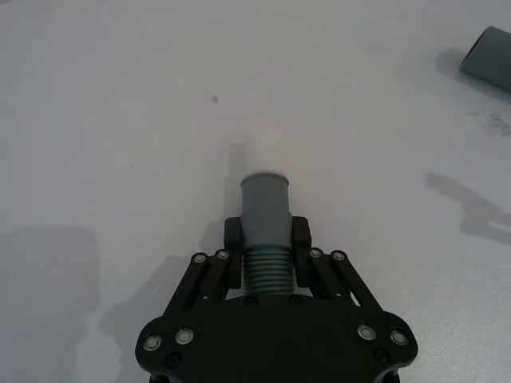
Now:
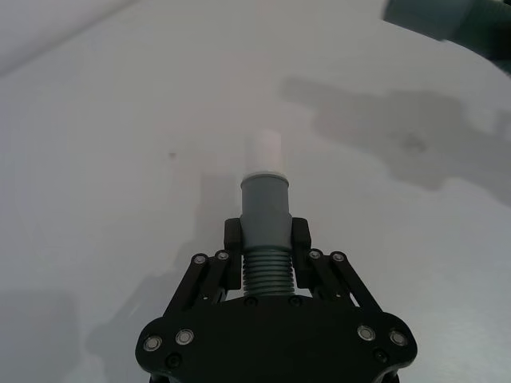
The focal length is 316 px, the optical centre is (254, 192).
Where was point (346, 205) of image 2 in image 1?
[417, 181]
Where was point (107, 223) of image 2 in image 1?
[137, 159]
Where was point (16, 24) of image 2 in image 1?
out of view
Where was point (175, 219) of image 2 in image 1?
[214, 166]
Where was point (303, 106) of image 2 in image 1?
[375, 61]
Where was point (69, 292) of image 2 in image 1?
[87, 228]
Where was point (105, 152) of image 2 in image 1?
[144, 81]
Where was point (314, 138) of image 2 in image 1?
[386, 99]
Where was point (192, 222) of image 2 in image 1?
[233, 172]
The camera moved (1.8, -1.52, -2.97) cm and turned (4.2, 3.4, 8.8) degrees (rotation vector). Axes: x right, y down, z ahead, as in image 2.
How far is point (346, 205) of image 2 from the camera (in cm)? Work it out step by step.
Same point in image 1: (417, 181)
Lens distortion: small
With the camera's turn undone = (417, 181) rotated by (-4.2, -3.4, -8.8) degrees = (392, 181)
Shift in x = 392 - 346 = 46 px
Pixels from centre = 392 - 254 = 138 px
Depth = (focal length * move right - pixels from centre * move ahead) / shift = (316 * 1.8 - 138 * (-2.97)) / 46 = (568.8 - (-409.86)) / 46 = 978.66 / 46 = 21.3 cm
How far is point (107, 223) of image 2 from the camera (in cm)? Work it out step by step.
Same point in image 1: (137, 159)
Lens distortion: small
With the camera's turn undone = (137, 159) rotated by (-4.2, -3.4, -8.8) degrees = (114, 202)
Shift in y = 202 - 223 = -21 px
Pixels from centre = 202 - 192 = 10 px
Depth = (focal length * move down - pixels from centre * move ahead) / shift = (316 * (-1.52) - 10 * (-2.97)) / (-21) = (-480.32 - (-29.7)) / (-21) = -450.62 / (-21) = 21.5 cm
